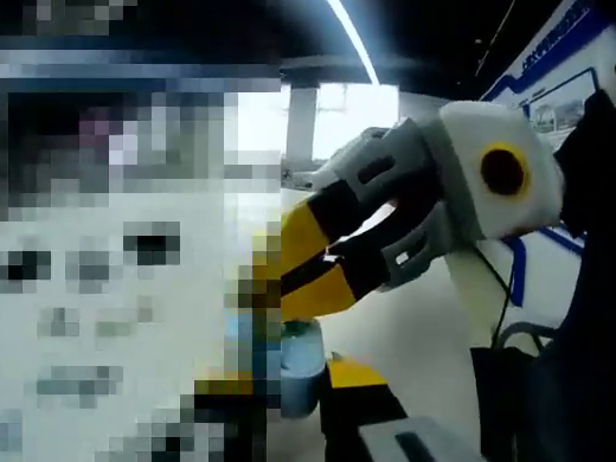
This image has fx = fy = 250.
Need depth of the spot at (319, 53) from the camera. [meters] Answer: 3.37
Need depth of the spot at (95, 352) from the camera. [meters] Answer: 0.11
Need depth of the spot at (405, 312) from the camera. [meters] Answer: 0.22
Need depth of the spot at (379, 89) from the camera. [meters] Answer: 3.99
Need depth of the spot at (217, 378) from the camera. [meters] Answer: 0.08
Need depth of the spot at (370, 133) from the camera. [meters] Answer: 0.12
